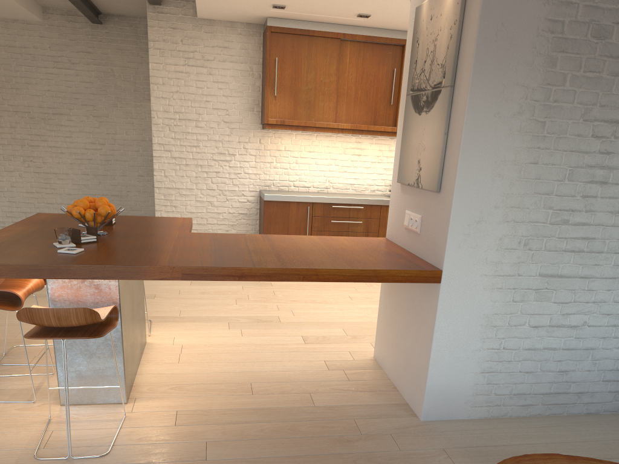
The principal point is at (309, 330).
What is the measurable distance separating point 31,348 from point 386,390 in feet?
8.44

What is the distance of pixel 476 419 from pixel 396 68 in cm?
480

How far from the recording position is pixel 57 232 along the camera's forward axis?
111 inches

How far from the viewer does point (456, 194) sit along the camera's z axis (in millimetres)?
2707

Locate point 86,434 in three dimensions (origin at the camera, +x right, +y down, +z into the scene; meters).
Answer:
(-1.18, 0.55, 2.80)

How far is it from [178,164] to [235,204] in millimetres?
852

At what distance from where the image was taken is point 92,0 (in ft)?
21.6

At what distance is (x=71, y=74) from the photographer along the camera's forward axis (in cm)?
740

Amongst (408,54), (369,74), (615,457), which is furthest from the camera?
(369,74)

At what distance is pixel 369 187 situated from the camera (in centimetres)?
710

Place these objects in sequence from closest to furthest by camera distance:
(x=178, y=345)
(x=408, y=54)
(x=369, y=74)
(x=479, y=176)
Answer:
(x=479, y=176) → (x=408, y=54) → (x=178, y=345) → (x=369, y=74)

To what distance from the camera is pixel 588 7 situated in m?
2.51

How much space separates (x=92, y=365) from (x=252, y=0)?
163 inches

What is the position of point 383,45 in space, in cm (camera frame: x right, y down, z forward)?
(87, -334, 618)

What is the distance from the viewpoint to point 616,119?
2718mm

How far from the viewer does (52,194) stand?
787 cm

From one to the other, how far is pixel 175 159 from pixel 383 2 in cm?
301

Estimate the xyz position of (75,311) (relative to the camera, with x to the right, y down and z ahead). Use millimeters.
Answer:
(-1054, -84, 2371)

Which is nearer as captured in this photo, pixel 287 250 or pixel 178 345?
pixel 287 250

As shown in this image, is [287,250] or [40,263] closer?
[40,263]

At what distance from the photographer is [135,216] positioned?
13.2ft

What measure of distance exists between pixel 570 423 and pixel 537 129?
1738mm

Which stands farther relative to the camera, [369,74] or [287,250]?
[369,74]
